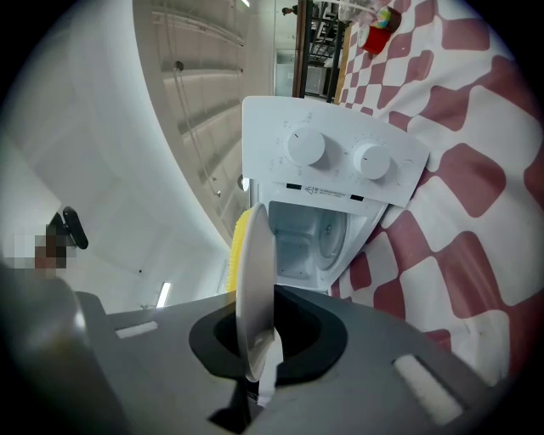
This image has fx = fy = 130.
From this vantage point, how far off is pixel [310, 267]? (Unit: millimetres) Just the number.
440
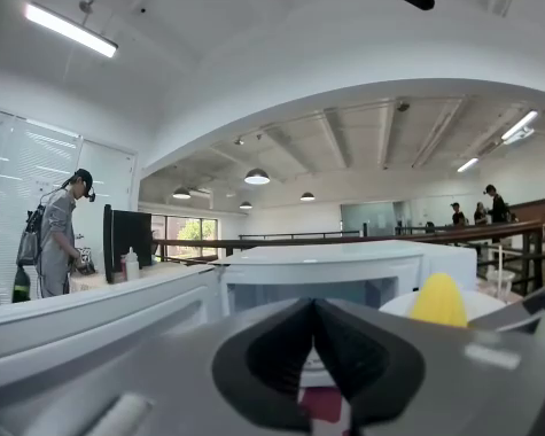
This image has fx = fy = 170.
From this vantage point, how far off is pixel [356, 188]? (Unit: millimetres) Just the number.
4070
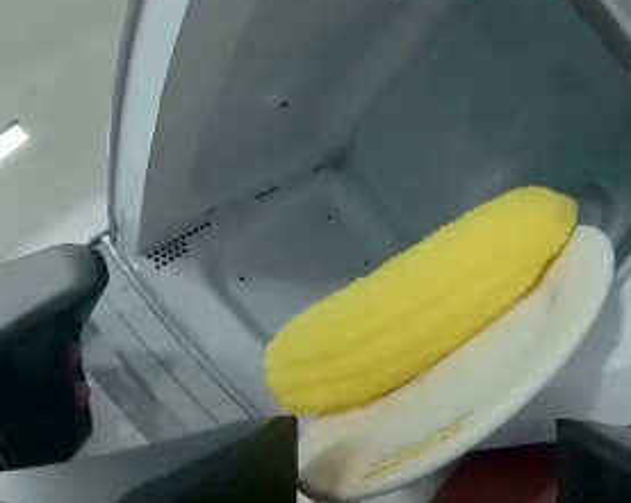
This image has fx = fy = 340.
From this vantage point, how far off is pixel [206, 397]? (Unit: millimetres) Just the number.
238
